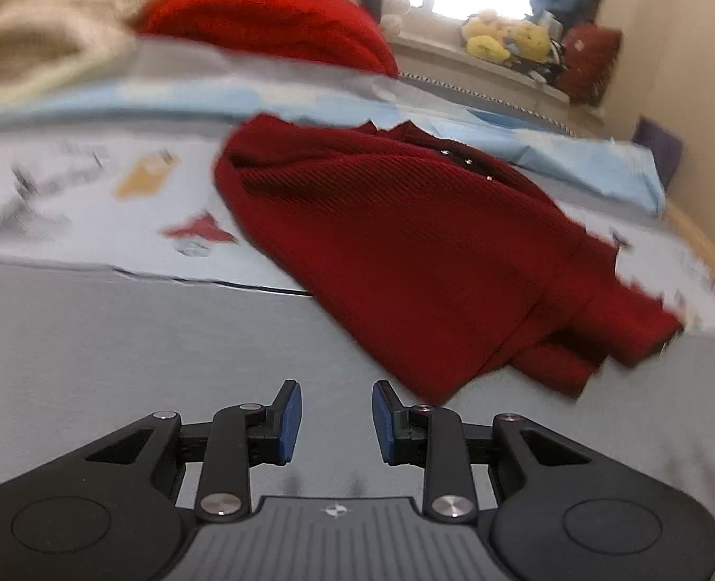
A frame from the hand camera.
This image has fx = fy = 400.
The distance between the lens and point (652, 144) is 110 cm.
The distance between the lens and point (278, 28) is 67 cm.
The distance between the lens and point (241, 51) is 71 cm.
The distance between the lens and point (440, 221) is 39 cm.
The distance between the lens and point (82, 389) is 23 cm.
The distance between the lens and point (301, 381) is 28 cm.
